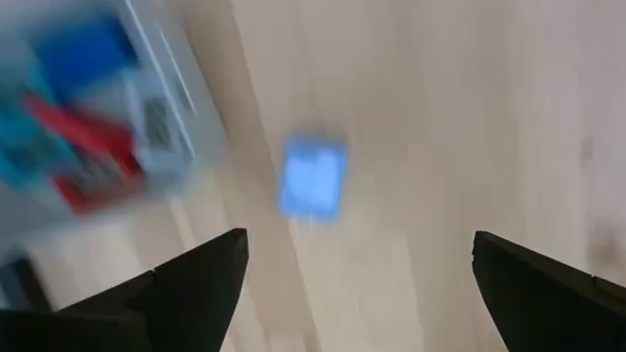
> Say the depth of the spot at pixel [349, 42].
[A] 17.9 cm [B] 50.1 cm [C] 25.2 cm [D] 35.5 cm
C
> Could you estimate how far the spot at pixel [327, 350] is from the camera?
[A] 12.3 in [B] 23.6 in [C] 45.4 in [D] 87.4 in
A
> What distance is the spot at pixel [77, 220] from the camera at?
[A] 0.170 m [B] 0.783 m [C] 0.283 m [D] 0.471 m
C
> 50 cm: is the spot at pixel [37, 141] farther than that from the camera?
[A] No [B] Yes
A
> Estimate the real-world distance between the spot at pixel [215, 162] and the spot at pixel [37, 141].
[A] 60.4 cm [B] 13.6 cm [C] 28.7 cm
B
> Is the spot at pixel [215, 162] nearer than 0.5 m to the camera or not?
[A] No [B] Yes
B
